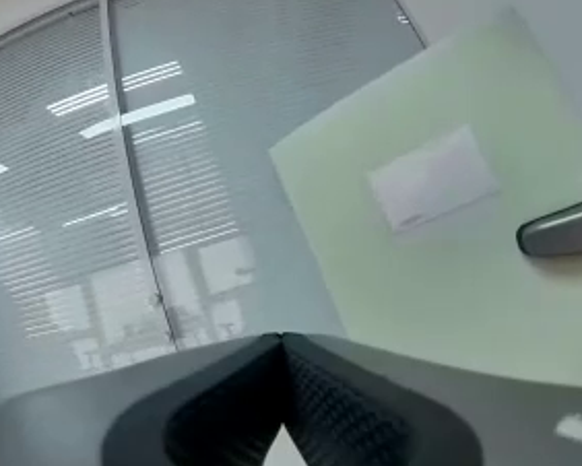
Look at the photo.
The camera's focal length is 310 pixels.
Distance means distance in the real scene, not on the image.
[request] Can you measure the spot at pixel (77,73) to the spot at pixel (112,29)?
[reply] 0.230 m.
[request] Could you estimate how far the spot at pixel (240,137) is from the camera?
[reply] 0.952 m.
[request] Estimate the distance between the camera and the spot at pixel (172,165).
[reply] 0.936 m.
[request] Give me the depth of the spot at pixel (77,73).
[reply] 0.944 m.
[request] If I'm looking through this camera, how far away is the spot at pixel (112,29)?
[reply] 0.976 m.
